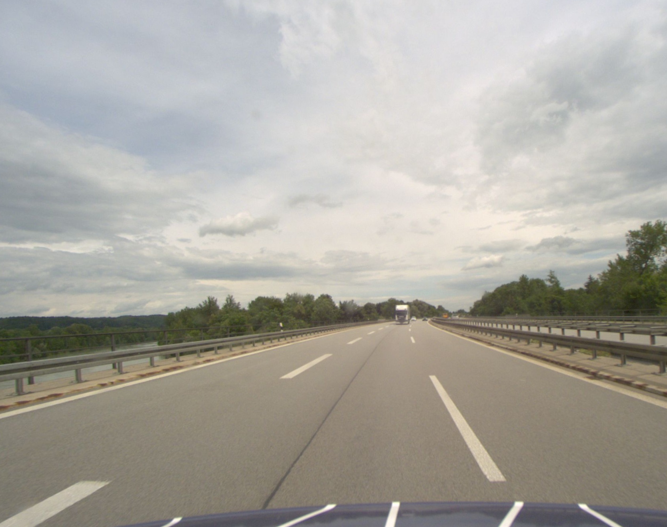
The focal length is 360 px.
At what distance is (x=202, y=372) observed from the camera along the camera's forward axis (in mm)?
11851

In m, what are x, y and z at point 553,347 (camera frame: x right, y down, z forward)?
(7.82, 2.92, 11.54)

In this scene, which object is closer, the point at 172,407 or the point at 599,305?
the point at 172,407

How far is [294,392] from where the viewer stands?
8.12 metres

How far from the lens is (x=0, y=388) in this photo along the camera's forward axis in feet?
25.0

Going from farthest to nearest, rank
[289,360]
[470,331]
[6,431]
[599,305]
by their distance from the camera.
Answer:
[599,305] > [470,331] > [289,360] > [6,431]

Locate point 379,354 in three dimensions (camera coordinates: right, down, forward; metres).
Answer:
(2.03, 3.95, 15.15)

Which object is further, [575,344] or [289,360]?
[289,360]

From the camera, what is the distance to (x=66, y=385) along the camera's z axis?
10.1 meters

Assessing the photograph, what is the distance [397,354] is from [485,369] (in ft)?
18.3

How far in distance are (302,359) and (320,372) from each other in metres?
3.64

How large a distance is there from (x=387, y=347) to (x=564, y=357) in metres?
9.60

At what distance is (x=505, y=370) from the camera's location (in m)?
9.07

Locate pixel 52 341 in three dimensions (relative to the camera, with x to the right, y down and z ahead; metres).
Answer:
(-6.86, 2.08, 10.26)

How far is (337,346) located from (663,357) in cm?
1575

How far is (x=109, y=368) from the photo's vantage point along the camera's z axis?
1008 cm

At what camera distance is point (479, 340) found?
19886mm

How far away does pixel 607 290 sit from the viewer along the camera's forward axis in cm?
6518

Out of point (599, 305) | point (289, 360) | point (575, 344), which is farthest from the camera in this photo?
point (599, 305)

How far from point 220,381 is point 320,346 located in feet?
34.1

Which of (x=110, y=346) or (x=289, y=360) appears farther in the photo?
(x=289, y=360)

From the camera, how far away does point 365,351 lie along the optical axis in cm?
1663

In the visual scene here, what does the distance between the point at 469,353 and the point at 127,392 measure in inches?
442
